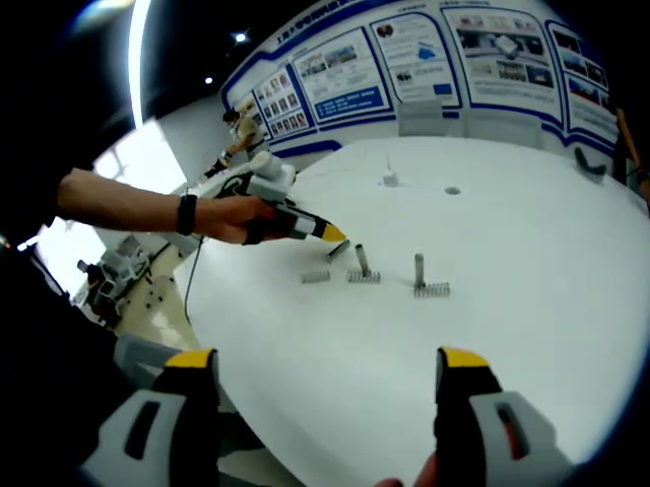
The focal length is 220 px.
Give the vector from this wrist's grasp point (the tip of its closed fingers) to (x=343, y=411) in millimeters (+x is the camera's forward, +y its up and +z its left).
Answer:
(60, -113, -13)

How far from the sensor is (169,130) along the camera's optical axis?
2815 mm

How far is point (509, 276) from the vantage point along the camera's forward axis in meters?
0.228

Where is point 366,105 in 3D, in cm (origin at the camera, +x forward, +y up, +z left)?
(196.2, 164.8, -42.4)

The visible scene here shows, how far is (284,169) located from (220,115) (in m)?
4.844

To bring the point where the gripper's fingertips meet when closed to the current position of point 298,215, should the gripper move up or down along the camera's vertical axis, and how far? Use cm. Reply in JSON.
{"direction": "up", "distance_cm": 11.7}

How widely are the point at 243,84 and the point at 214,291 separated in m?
4.044

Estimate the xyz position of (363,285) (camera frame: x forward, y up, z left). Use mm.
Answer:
(320, -52, -53)

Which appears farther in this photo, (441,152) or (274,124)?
(274,124)

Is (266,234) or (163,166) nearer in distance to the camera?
(266,234)

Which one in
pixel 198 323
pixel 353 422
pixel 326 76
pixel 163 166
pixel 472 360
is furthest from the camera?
pixel 163 166

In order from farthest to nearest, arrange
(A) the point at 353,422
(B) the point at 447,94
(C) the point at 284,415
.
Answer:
(B) the point at 447,94
(C) the point at 284,415
(A) the point at 353,422

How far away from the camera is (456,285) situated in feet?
0.848

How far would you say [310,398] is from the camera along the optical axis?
208 millimetres

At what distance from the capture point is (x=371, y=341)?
0.245m

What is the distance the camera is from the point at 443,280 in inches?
10.81

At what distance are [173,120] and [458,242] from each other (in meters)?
4.899

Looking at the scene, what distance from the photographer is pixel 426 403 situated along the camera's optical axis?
0.163 metres

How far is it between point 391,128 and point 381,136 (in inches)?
7.20

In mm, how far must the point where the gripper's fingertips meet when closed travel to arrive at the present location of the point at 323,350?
147

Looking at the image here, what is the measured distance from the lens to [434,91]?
1389 mm

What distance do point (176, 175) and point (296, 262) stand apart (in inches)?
170.19

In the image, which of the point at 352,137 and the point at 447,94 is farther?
the point at 352,137

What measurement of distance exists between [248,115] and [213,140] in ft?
3.226

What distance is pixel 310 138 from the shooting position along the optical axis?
2.874m

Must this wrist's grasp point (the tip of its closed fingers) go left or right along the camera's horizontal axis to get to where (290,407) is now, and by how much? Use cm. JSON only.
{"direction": "left", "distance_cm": 4.9}

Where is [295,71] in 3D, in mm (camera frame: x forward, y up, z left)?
(2067, 2403, 443)
